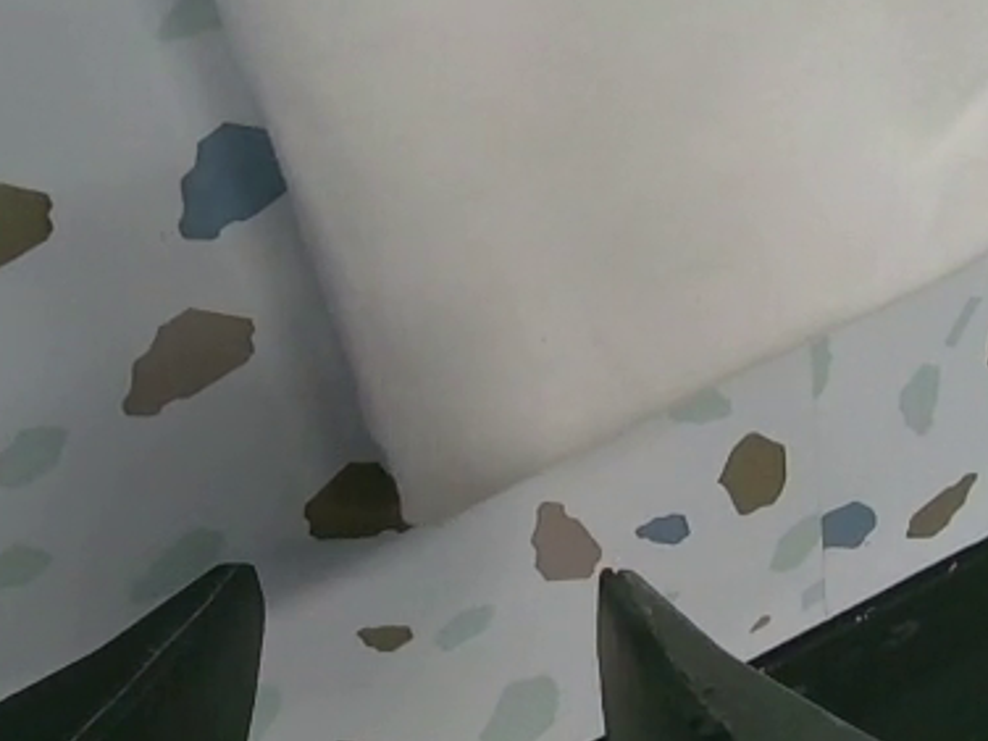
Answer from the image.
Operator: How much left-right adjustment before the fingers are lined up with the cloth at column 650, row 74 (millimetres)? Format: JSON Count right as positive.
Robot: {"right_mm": 31}
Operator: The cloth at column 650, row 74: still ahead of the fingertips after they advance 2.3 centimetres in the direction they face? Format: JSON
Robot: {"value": true}
